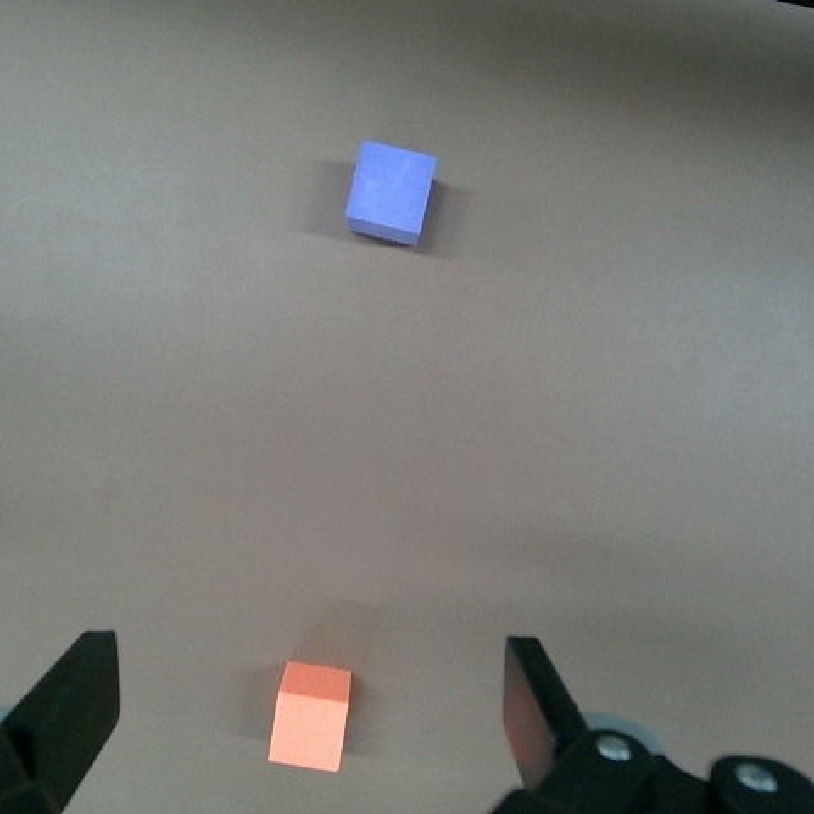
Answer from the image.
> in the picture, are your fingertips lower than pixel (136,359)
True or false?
True.
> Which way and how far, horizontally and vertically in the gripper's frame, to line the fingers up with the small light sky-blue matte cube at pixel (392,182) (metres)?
It's 0.039 metres right and 0.195 metres up in the gripper's frame.
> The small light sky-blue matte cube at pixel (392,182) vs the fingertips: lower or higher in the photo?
The small light sky-blue matte cube at pixel (392,182) is higher in the photo.
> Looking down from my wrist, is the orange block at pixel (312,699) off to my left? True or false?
True.
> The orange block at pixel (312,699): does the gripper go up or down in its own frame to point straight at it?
In the gripper's own frame, pointing straight at the orange block at pixel (312,699) requires the gripper to move down.
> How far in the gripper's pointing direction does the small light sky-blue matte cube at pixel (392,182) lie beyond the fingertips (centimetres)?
37.2 centimetres forward.
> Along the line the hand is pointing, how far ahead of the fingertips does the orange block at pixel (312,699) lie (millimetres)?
Something like 364 millimetres.
